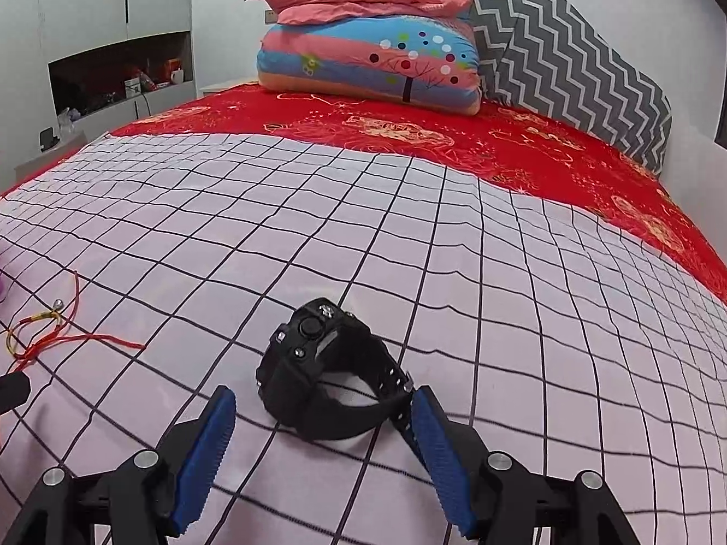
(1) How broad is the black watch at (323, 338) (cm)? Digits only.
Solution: 6
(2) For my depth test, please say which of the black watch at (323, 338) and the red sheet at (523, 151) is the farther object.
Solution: red sheet
